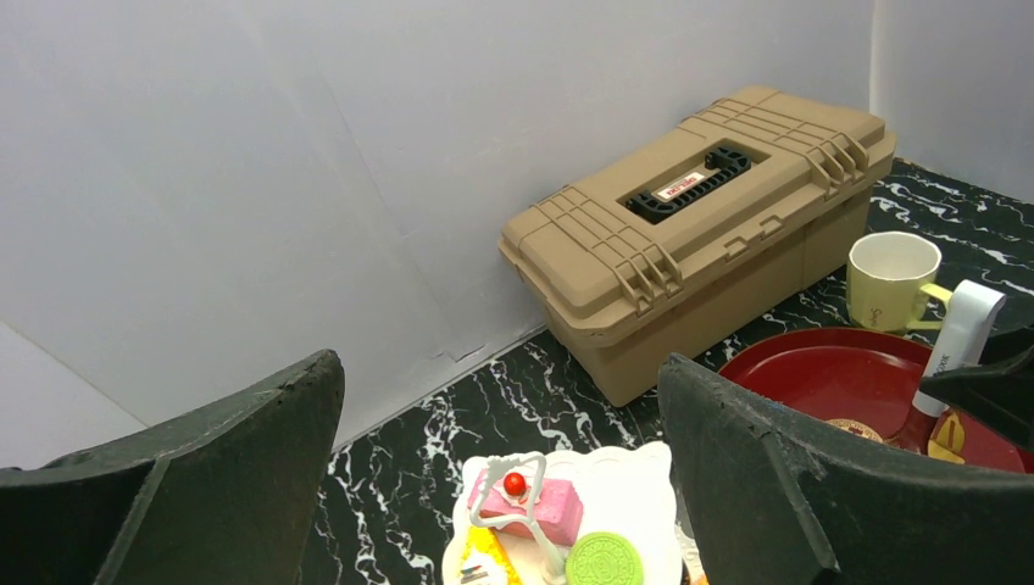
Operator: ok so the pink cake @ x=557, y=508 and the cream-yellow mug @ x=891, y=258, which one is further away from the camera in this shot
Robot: The cream-yellow mug.
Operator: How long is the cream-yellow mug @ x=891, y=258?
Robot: 113 mm.
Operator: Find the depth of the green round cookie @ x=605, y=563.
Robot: 301 mm.
